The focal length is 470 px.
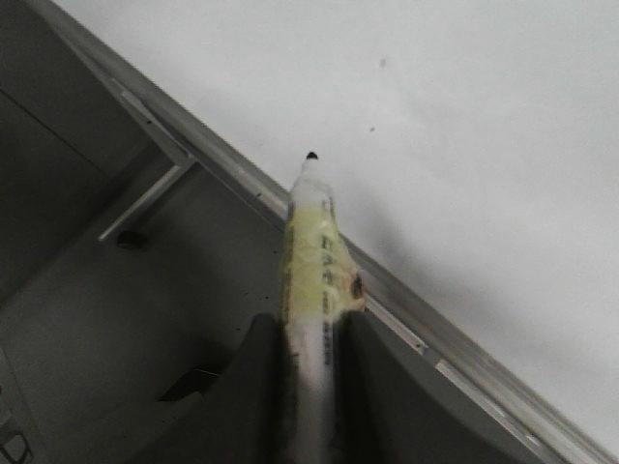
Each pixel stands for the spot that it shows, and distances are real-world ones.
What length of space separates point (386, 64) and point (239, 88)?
4.14 inches

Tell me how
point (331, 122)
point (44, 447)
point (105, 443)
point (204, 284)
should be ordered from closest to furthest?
point (331, 122) < point (44, 447) < point (105, 443) < point (204, 284)

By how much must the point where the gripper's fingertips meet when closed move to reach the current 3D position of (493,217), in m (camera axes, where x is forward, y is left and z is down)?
(0.103, -0.083, -0.034)

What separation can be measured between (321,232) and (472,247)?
0.408ft

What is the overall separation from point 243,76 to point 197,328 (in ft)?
3.068

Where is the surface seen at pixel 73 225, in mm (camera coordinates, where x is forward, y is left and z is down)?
(1247, 626, 10)

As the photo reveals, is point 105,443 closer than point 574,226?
No

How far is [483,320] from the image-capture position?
243 mm

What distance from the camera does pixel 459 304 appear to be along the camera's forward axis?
0.248 meters

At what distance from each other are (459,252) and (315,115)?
108mm

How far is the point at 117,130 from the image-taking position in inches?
43.39

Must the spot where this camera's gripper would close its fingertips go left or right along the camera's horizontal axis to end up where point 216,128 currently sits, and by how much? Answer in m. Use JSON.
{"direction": "left", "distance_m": 0.067}

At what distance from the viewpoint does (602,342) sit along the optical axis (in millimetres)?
208

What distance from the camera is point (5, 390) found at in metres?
0.464

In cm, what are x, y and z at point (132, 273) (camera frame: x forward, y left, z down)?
(121.4, 46.3, 13.0)

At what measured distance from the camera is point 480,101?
20.7cm

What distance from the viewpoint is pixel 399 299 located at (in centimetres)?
26.8

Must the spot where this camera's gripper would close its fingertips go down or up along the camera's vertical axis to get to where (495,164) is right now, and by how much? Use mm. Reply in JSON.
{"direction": "up", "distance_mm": 57}

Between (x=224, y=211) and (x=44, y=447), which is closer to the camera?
(x=44, y=447)

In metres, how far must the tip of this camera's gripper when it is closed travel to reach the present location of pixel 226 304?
1.054

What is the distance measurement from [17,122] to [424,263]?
0.977 meters

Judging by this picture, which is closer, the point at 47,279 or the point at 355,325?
the point at 355,325

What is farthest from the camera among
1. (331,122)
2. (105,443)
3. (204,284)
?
(204,284)

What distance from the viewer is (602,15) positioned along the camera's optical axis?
169 mm

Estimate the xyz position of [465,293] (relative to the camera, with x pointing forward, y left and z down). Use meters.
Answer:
(0.243, -0.078, 0.037)

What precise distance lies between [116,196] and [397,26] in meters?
1.170

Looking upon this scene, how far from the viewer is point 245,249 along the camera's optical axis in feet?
3.872
